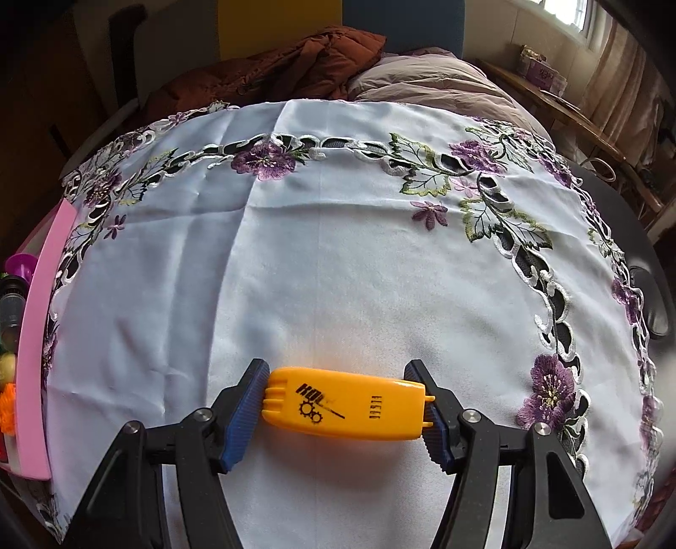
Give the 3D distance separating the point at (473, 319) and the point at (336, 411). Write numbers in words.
ninety-eight millimetres
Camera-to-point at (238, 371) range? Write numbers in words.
one hundred twenty-one millimetres
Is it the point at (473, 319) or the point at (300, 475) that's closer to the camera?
the point at (300, 475)
